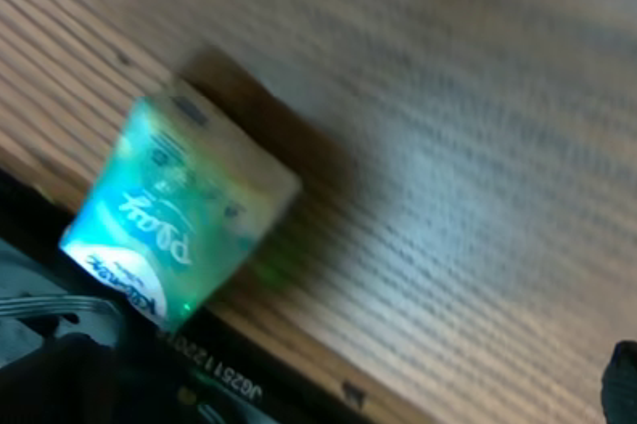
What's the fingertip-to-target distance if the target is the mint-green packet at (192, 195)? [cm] 7.7 cm.
